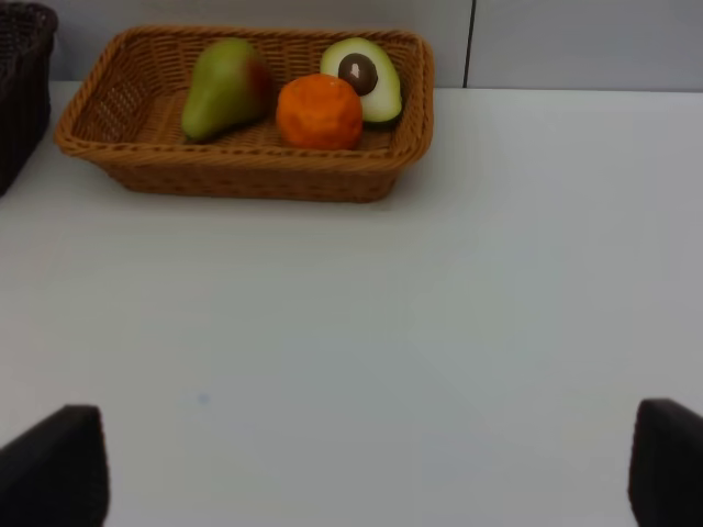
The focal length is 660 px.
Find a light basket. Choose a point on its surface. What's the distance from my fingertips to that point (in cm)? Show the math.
Where the fingertips would meet: at (377, 437), depth ≈ 12.0 cm
Light basket: at (236, 177), depth ≈ 53.3 cm
Forward = object depth − fingertip depth = 53.3 − 12.0 = 41.3 cm
Right of the fingertips ≈ -9.7 cm
Down from the fingertips ≈ -10.3 cm
Straight-line distance = √(forward² + right² + down²) = √(41.3² + (-9.7)² + (-10.3)²) = 43.7 cm
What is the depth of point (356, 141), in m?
0.568
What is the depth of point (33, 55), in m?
0.550
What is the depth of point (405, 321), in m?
0.474
